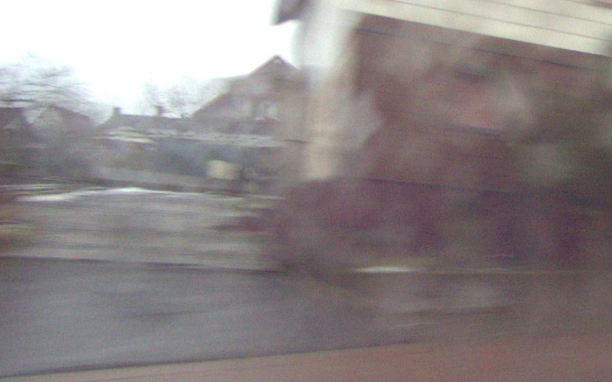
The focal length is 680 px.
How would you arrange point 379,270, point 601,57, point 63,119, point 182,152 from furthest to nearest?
point 182,152
point 63,119
point 601,57
point 379,270

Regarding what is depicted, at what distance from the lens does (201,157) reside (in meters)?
29.2

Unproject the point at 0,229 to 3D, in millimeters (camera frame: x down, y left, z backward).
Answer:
(561, 4378, -11071)

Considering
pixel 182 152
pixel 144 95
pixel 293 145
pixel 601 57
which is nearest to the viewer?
pixel 601 57

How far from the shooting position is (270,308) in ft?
25.8

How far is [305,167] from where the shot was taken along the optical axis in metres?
14.3

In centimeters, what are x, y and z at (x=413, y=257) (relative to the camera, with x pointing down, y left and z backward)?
(84, -143, -893)

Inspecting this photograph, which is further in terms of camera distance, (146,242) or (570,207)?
(146,242)

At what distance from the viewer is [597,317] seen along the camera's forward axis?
26.5 ft

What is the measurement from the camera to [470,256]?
8504mm

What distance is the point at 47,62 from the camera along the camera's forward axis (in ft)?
84.1

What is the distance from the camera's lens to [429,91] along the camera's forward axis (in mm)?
10514

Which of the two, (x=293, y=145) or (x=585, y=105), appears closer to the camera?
(x=585, y=105)

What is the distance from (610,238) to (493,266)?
5.96ft

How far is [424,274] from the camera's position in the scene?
7963mm

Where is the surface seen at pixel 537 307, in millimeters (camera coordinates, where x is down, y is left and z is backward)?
(1442, -2961, -8388)

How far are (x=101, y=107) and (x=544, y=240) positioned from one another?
49.3 feet

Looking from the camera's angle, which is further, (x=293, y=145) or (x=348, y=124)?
(x=293, y=145)

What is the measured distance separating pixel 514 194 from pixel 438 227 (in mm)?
1195

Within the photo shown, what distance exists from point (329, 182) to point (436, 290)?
2.98 metres

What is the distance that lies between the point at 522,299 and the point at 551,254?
8.83 feet

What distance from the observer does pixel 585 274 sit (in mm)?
8729

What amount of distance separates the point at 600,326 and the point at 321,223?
3985 millimetres
